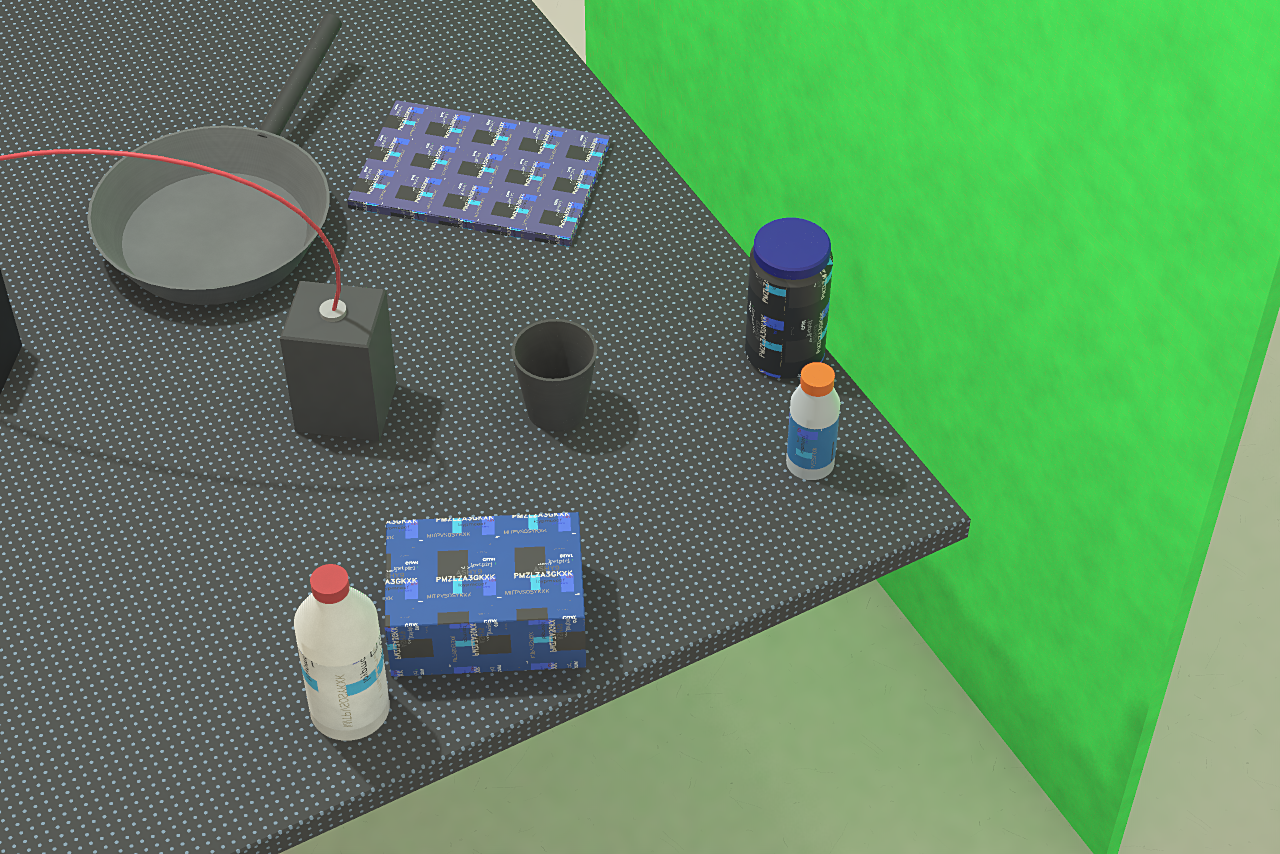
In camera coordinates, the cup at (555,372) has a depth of 7.2 ft.
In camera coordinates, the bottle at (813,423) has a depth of 6.8 ft.
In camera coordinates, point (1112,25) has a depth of 7.0 ft.
